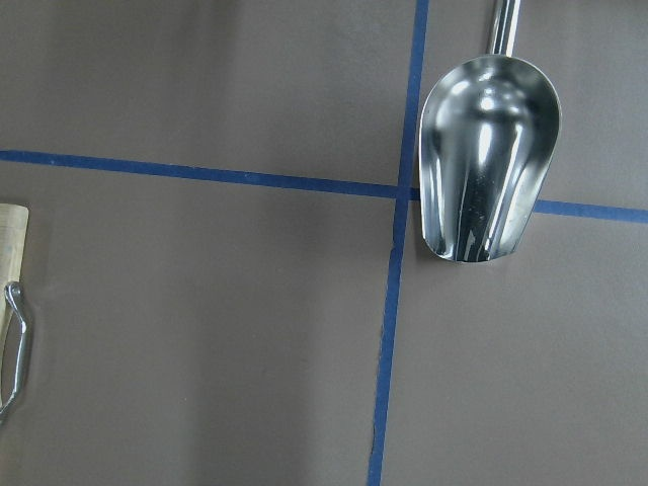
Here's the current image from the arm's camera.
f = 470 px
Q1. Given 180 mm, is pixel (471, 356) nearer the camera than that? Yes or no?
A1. no

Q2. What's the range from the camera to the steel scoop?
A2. 340 mm

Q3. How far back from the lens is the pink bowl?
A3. no pink bowl visible

